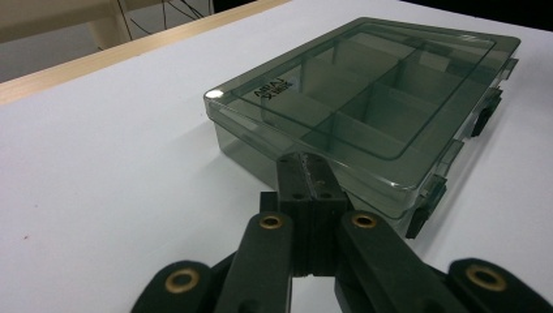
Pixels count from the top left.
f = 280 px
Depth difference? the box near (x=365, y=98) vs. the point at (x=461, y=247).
4.6 cm
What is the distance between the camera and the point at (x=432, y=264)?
14.8 cm
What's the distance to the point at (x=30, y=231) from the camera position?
15.9 cm
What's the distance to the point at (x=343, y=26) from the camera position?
27.3 cm
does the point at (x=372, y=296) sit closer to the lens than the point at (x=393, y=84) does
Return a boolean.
true
